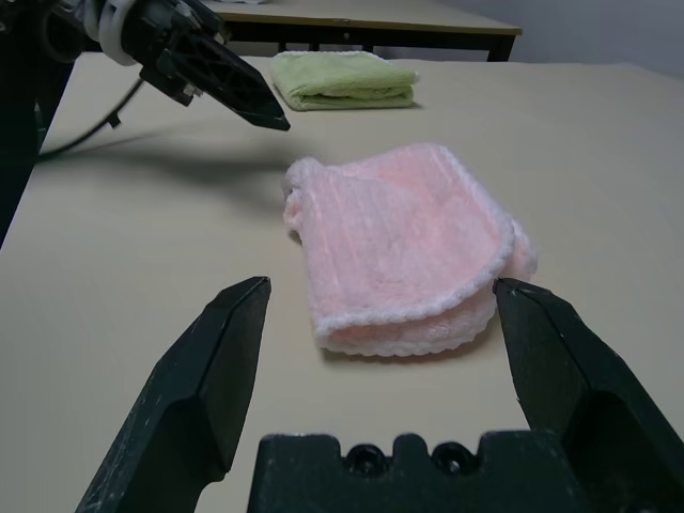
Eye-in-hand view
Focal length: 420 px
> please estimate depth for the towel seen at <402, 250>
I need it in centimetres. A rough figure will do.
Approx. 25 cm.
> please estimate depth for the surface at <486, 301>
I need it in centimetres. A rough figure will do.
Approx. 23 cm.
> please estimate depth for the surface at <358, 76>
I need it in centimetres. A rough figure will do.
Approx. 52 cm.
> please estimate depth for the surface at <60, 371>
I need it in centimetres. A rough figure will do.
Approx. 19 cm.
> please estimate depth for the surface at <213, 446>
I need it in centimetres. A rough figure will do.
Approx. 8 cm.
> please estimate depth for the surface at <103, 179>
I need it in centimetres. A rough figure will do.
Approx. 33 cm.
